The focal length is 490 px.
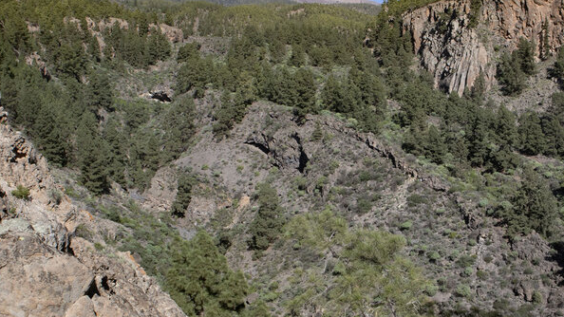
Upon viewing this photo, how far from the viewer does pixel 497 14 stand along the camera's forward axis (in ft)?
249

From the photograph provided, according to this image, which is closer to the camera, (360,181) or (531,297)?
(531,297)

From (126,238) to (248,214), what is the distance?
14140 mm

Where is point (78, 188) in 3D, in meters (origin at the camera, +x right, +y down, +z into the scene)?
(-16.76, 2.61, 43.62)

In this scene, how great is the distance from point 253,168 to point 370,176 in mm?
14774

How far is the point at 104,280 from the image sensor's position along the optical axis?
29.0 ft

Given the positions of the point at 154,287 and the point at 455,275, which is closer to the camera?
the point at 154,287

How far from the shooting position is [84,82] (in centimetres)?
7248

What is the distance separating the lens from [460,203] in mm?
38004

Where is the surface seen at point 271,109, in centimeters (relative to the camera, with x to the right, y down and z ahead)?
(-108, -557, 5791)

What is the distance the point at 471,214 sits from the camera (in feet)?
119

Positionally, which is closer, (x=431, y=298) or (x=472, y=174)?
(x=431, y=298)

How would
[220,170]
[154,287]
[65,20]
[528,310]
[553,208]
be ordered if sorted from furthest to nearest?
[65,20] > [220,170] > [553,208] > [528,310] > [154,287]

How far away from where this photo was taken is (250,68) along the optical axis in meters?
69.1

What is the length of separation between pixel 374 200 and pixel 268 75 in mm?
26630

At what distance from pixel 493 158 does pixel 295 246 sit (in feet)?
81.5

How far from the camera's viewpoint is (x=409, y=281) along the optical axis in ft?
96.3

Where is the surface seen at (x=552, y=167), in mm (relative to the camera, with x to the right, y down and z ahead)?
(30284, 942, 51902)

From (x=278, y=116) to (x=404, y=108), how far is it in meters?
15.1

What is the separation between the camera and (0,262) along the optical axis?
684cm

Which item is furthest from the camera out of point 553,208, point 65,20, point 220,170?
point 65,20

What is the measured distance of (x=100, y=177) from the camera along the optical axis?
45.8 metres

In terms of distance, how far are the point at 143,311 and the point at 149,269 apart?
2420 centimetres
